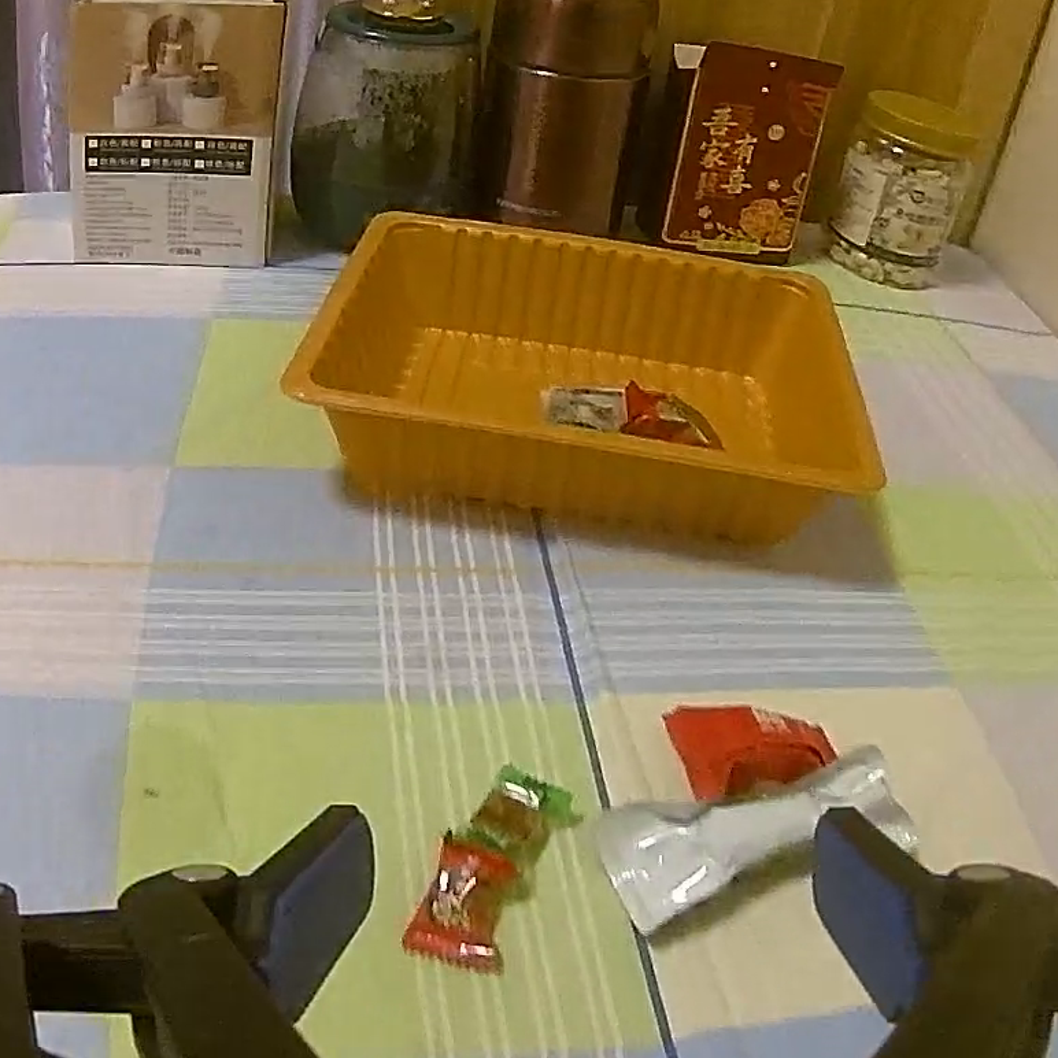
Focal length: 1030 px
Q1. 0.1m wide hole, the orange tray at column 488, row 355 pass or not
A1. Nope

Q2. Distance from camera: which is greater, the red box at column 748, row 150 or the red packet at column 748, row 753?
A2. The red box

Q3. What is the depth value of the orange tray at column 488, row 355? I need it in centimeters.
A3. 59.4cm

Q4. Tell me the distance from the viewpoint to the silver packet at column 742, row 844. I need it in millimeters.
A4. 344mm

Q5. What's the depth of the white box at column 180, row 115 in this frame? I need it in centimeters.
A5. 54.5cm

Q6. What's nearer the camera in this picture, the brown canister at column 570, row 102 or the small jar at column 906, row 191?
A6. The brown canister

